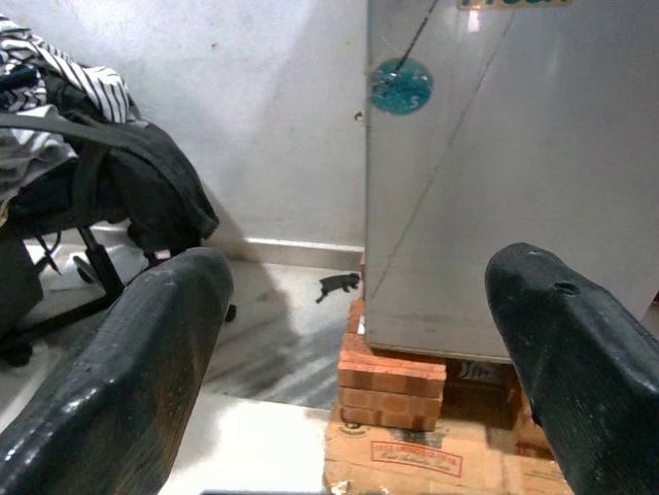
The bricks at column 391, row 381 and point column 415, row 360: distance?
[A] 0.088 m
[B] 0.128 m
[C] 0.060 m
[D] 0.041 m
C

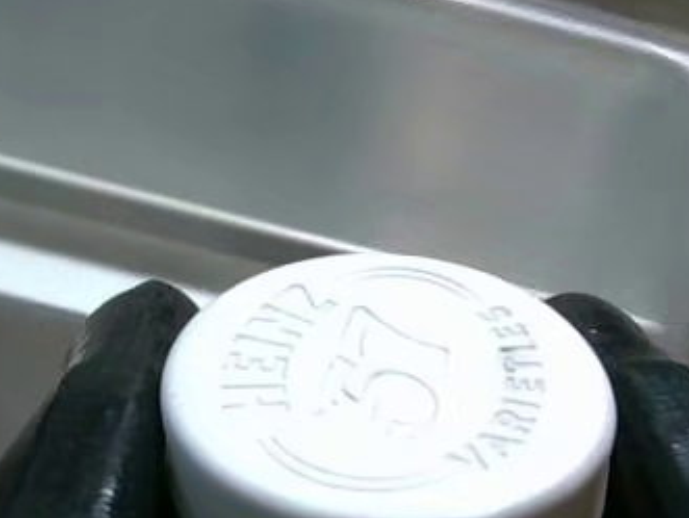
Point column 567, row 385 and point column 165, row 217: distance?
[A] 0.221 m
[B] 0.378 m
A

